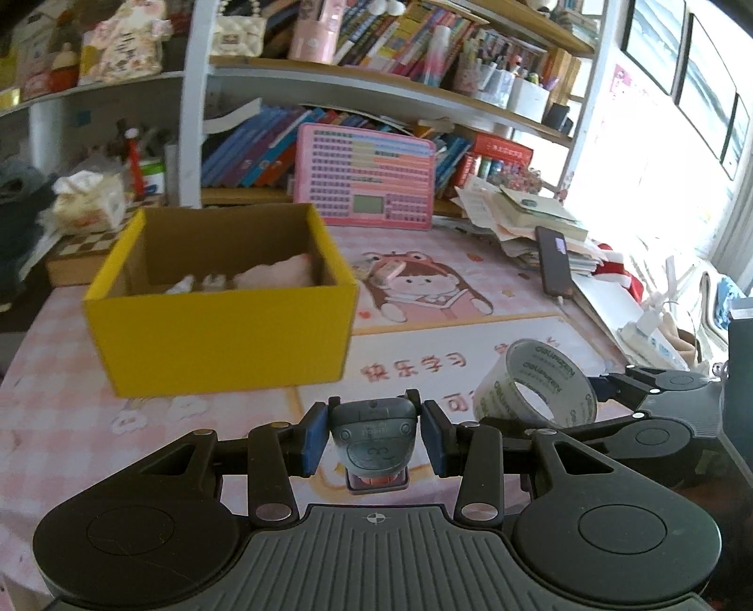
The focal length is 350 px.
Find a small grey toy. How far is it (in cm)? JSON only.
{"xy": [374, 434], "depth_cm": 12.8}
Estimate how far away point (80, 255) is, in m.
0.368
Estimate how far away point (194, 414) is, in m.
0.289
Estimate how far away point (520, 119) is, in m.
0.697
